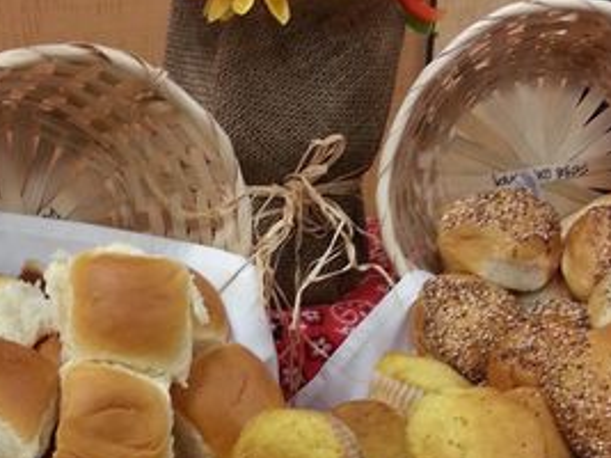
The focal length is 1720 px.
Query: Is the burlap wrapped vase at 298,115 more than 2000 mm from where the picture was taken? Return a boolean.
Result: false
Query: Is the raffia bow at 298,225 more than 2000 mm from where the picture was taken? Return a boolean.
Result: false
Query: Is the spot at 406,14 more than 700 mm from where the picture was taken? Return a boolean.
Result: true
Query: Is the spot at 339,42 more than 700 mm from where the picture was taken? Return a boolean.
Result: true
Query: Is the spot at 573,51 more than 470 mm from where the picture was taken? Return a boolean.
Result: true
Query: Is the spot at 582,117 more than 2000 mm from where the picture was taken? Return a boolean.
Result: false
